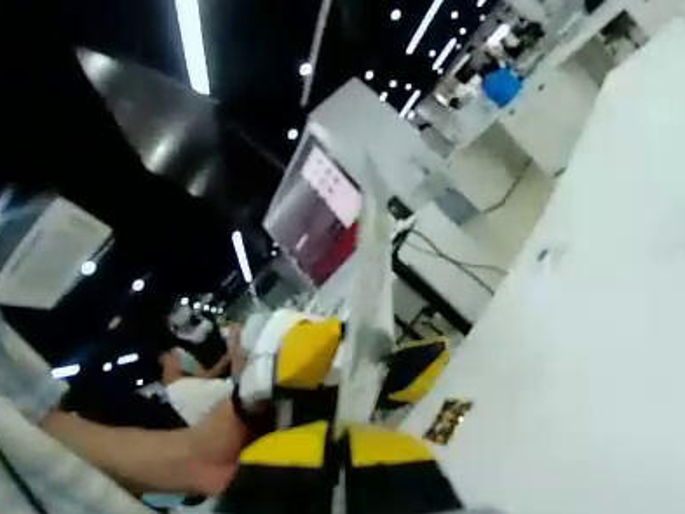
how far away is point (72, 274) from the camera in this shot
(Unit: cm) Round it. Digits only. 243
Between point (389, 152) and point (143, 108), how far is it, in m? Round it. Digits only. 4.36
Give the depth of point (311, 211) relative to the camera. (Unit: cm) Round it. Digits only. 76
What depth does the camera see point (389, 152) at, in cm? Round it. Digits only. 470
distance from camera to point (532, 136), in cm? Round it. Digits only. 260
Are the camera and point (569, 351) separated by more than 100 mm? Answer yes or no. Yes.
